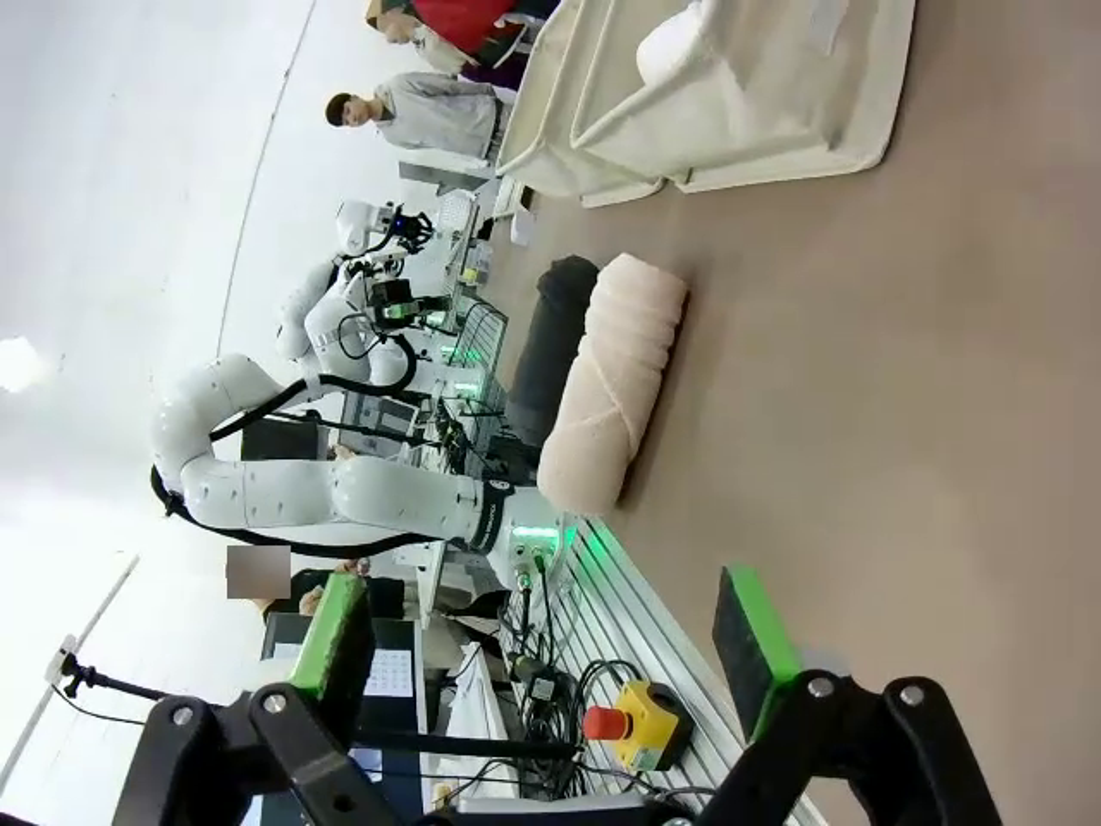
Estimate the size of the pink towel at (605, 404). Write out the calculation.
Physical size ≈ 21.7 cm
Opposite edges: (572, 514), (649, 264)
Size in the image = √((649 − 572)² + (514 − 264)²) = 262 px
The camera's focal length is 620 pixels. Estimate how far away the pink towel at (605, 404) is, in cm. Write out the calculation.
Depth = focal length × physical size ÷ size in the image = 620 × 21.7 ÷ 262 = 51.4 cm
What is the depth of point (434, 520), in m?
0.999
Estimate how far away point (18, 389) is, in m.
3.490
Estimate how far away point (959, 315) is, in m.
0.244
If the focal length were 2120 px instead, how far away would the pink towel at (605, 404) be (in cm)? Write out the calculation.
Depth = focal length × physical size ÷ size in the image = 2120 × 21.7 ÷ 262 = 175.6 cm
